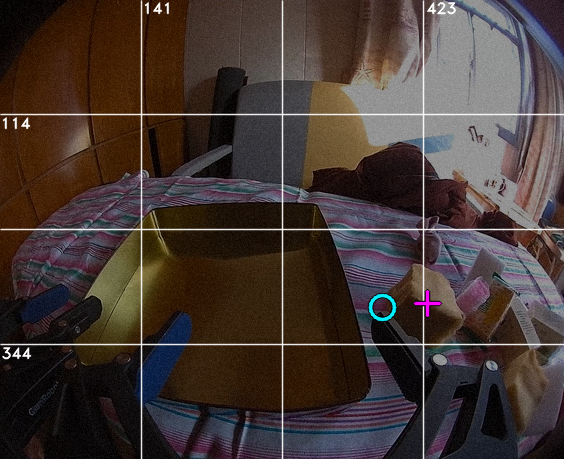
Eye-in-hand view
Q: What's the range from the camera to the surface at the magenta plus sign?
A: 6.5 in
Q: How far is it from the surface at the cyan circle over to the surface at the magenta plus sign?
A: 2.8 in
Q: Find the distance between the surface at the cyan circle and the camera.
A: 9.1 in
